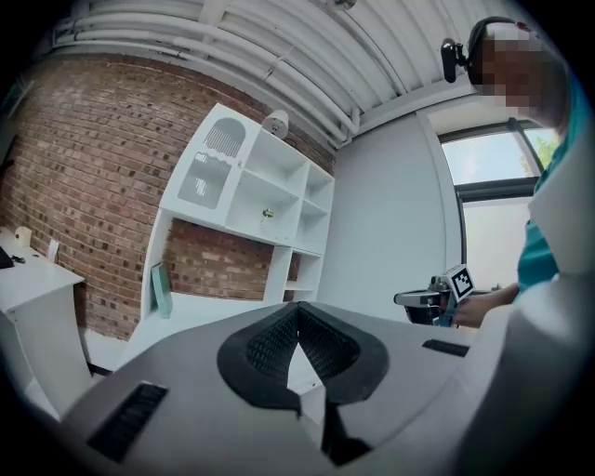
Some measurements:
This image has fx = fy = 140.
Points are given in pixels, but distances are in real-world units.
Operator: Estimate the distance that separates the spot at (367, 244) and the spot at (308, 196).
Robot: 67.5 centimeters.
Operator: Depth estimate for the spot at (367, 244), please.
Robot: 110.3 centimeters.
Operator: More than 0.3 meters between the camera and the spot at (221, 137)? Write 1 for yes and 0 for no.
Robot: 1
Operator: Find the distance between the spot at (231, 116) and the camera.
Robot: 60.4 centimeters.
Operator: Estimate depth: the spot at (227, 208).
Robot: 61.0 centimeters.
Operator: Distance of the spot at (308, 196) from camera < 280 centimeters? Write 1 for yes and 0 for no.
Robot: 1
